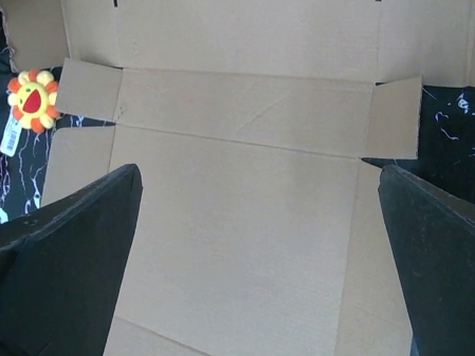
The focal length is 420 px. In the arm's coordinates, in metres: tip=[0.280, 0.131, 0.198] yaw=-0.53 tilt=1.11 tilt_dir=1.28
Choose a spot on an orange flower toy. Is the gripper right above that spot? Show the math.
Orange flower toy: at (32, 98)
Where the gripper would land: (368, 184)
Offset right in the picture ≈ -0.352 m
Offset up in the picture ≈ 0.099 m
Picture right, in the arm's axes = (cos(yaw), sin(yaw)) = (cos(-0.53), sin(-0.53)) = (0.863, -0.506)
Picture up, in the arm's axes = (-sin(yaw), cos(yaw)) = (0.506, 0.863)
Move = offset right * picture right + offset up * picture up = -0.352 * (0.863, -0.506) + 0.099 * (0.506, 0.863) = (-0.254, 0.264) m
Goal = tip + move = (0.280, 0.131) + (-0.254, 0.264) = (0.026, 0.395) m
Length of the move = sqrt((-0.254)^2 + 0.264^2) = 0.366 m
Lined up (within 0.02 m)? 0.366 >= 0.02, so no
